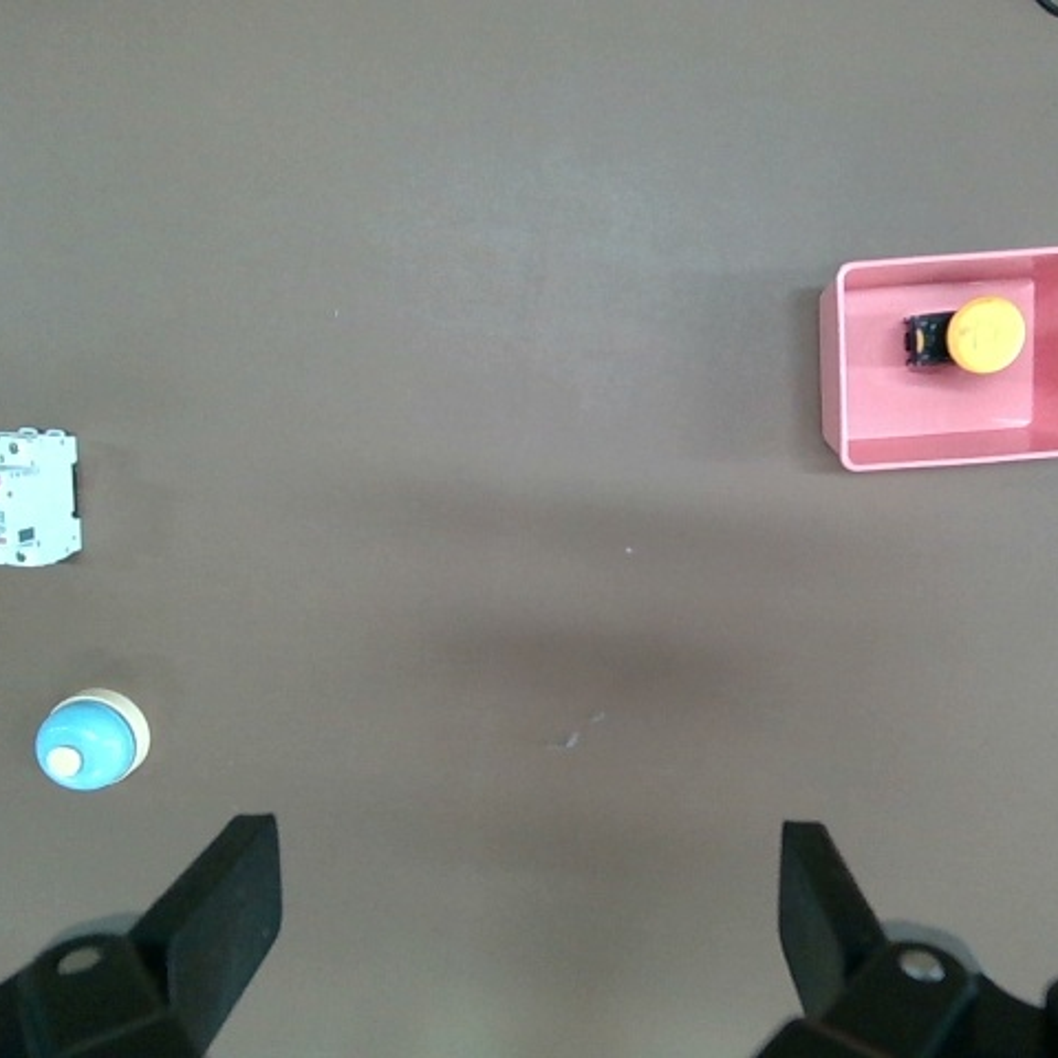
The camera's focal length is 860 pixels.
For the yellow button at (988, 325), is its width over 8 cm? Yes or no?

No

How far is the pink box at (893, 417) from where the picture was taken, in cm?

52 cm

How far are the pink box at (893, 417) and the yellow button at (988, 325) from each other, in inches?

4 in

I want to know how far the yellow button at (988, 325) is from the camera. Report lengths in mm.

432 mm

